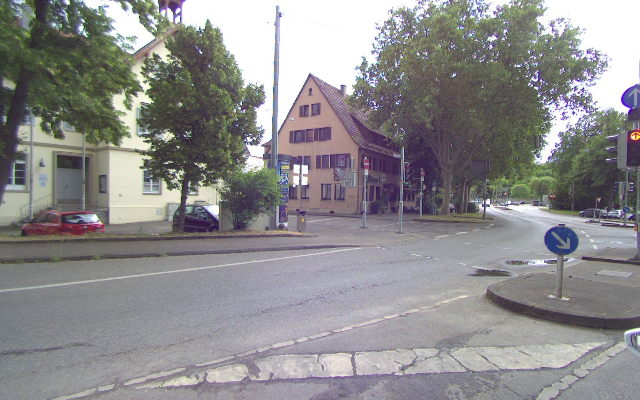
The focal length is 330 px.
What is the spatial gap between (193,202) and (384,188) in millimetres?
22570

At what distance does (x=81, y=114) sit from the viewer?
1260 cm

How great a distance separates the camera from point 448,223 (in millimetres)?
22567

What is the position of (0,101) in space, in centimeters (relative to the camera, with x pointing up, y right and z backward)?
(318, -1058, -1077)

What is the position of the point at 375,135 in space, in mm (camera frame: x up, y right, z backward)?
(7473, 6180, -37918)

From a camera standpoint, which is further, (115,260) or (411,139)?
(411,139)

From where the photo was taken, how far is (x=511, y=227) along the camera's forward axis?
19.8 metres

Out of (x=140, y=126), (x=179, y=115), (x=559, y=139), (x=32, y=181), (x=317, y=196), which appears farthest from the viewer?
(x=559, y=139)

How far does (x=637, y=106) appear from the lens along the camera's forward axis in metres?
8.90

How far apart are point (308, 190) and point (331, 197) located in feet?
10.1

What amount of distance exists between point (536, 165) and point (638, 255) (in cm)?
4935

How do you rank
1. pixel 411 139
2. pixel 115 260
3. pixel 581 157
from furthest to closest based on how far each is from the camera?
pixel 581 157
pixel 411 139
pixel 115 260

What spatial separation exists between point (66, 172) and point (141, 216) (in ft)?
17.9

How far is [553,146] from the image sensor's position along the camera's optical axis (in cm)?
7826

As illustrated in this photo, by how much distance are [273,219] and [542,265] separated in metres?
10.1

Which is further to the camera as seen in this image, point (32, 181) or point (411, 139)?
point (411, 139)

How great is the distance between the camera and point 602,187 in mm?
58884

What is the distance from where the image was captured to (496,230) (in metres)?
17.5

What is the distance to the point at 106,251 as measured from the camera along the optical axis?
763 cm

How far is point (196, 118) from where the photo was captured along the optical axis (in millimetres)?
11855

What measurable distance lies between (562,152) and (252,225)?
90409 mm

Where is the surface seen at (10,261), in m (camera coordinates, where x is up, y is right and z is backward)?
(-1.17, -6.47, -6.81)

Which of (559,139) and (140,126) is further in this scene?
(559,139)
